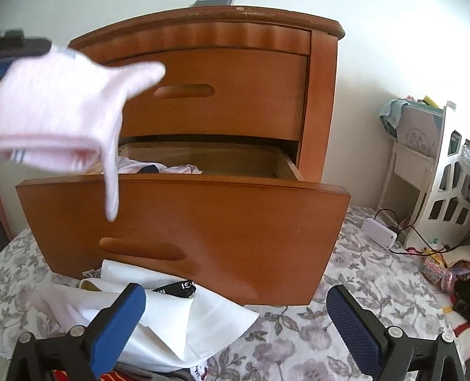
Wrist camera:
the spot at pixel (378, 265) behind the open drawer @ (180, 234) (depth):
25 centimetres
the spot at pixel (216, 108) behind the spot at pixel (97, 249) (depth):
13 centimetres
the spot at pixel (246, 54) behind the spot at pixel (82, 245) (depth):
9 centimetres
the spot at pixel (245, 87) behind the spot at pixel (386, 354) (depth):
26 centimetres
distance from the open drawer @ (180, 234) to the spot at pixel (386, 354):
17 centimetres
